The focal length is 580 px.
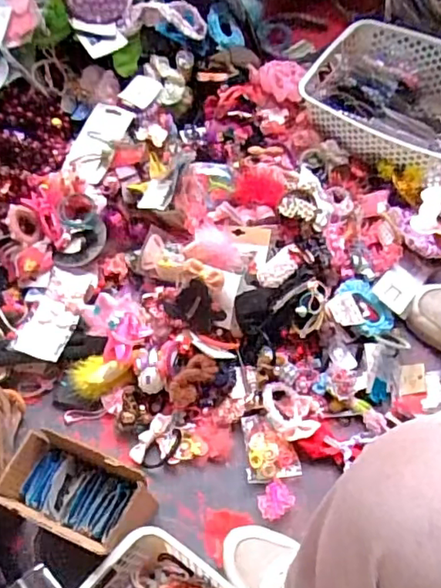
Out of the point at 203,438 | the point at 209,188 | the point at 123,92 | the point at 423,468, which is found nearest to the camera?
the point at 423,468

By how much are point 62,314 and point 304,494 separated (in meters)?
0.410

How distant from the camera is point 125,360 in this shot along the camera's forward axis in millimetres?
740

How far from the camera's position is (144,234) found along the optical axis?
2.774ft

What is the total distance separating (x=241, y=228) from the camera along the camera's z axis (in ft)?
2.599

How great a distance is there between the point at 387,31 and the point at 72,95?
20.38 inches

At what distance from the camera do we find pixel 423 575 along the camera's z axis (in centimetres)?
24.1

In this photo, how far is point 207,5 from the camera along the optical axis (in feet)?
3.335

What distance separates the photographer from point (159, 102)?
960mm

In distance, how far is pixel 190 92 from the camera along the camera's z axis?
3.243 feet

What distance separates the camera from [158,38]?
3.203 ft

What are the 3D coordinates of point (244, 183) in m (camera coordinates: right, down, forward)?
(0.035, -0.154, 0.832)

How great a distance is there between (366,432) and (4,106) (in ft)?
2.349

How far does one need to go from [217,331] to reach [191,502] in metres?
0.224

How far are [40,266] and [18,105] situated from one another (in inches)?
10.98

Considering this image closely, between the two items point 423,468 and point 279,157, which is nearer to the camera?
point 423,468

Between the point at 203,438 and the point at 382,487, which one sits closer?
the point at 382,487

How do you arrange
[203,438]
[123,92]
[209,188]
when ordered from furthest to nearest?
[123,92], [209,188], [203,438]

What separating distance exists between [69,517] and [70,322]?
28.5 cm

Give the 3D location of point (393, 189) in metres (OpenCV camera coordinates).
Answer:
(0.256, -0.153, 0.868)

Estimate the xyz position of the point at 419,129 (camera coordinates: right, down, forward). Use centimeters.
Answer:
(30.7, -25.3, 91.5)

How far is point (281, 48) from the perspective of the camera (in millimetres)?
1115

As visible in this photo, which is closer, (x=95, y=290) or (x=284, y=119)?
(x=95, y=290)
